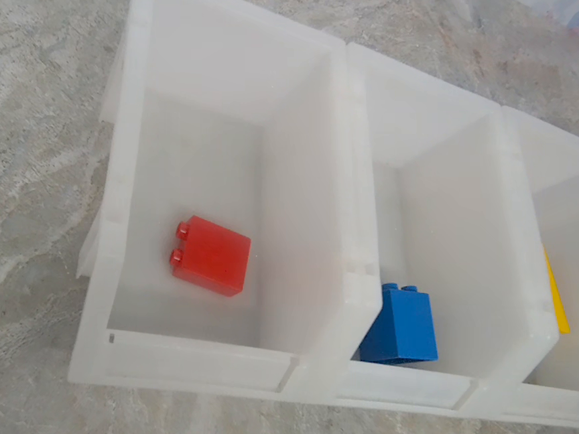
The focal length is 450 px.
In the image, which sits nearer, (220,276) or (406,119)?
(220,276)

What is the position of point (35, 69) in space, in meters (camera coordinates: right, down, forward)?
(-0.149, -0.082, 0.245)

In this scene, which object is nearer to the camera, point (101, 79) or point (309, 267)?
point (309, 267)

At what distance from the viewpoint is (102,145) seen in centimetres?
25.4

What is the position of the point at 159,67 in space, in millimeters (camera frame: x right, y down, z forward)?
(-78, -83, 264)

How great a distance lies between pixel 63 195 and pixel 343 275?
0.152 meters

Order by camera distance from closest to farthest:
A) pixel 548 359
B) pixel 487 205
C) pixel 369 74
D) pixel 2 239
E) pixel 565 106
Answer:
pixel 2 239, pixel 369 74, pixel 487 205, pixel 548 359, pixel 565 106

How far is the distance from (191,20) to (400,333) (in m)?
0.202

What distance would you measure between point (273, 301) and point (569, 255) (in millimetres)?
244

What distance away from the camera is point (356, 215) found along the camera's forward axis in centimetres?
23.2

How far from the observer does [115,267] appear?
0.531ft

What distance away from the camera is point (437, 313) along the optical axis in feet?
1.031

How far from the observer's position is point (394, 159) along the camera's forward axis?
1.198 ft

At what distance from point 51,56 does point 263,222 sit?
16.1 centimetres

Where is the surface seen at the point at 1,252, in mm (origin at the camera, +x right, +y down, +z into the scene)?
(-146, 17, 204)

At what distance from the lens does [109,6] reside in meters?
0.288

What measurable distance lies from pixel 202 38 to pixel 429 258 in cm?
20.0

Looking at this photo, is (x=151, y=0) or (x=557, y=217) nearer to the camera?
(x=151, y=0)

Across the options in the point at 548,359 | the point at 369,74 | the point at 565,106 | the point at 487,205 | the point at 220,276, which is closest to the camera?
the point at 220,276

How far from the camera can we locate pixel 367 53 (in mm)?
276

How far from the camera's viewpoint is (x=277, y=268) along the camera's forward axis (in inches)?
10.43

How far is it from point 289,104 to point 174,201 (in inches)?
3.54

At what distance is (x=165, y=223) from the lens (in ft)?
0.844
